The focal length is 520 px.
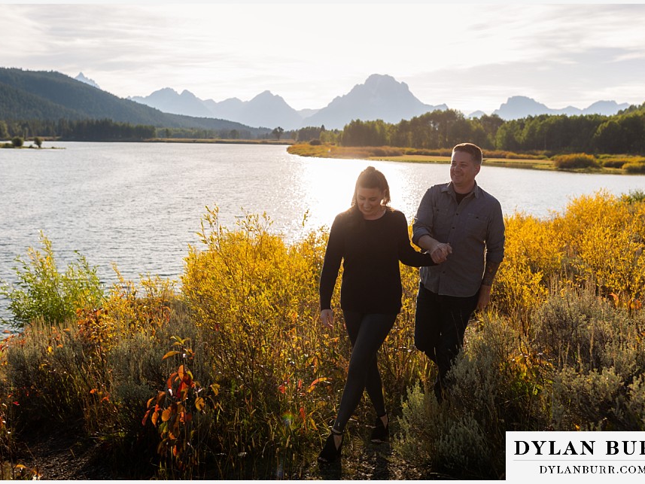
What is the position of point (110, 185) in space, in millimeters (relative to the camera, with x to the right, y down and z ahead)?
(-16983, -4515, 41088)

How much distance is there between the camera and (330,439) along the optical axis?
3753 millimetres

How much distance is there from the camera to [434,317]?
4.15 meters

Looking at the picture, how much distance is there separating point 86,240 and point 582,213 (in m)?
18.1

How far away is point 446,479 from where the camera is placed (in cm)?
359

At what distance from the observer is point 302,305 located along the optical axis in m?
5.57

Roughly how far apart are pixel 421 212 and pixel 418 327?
0.93m

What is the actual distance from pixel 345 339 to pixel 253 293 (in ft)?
3.71

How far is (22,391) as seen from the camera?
17.1 feet

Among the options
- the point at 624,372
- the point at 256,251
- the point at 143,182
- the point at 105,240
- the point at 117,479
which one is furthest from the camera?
the point at 143,182

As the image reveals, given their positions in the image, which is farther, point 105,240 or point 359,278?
point 105,240

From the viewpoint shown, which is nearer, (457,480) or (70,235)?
(457,480)

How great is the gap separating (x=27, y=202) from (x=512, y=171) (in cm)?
4470

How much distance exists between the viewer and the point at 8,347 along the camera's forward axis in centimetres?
645

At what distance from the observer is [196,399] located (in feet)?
12.4

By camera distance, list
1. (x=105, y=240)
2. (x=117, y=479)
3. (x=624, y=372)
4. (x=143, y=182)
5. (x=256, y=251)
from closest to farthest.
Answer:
(x=624, y=372) < (x=117, y=479) < (x=256, y=251) < (x=105, y=240) < (x=143, y=182)

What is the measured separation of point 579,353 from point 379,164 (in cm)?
6477

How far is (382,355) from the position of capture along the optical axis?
4916 mm

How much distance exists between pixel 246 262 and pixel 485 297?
2.19 meters

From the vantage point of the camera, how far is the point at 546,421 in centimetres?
367

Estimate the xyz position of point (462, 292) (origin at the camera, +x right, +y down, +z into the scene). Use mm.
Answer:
(1081, 390, 3997)

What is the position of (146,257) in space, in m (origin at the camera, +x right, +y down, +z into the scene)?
(-6.20, 0.56, 18.08)

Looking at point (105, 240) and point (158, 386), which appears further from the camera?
point (105, 240)
